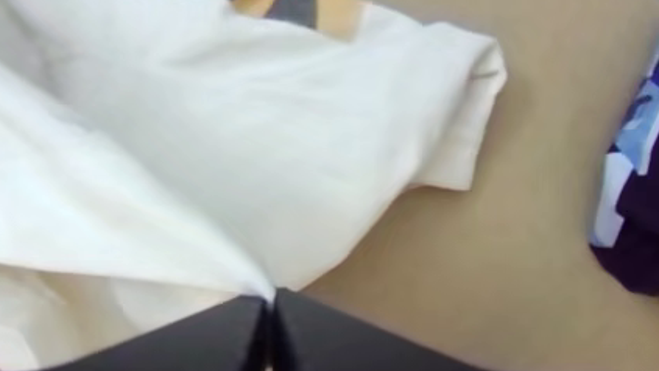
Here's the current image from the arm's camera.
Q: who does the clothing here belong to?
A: can't tell from the photo
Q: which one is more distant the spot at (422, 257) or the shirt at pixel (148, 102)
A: The spot at (422, 257)
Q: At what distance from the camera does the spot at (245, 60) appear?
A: 24.4cm
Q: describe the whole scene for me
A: a white piece of fabric that looks like a shirt is spread over a tan surface, with part of it bunched up at the black gripper at the bottom. there's a bit of orange and dark grey at the top edge. on the right edge, some dark fabric with a blue and white pattern is partly in view.
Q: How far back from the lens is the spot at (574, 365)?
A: 29.0cm
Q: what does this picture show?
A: a black gripper at a white, shirt-like piece of cloth on a tan surface, with some dark and blue patterned fabric off to the right.
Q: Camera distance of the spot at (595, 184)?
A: 31.0cm
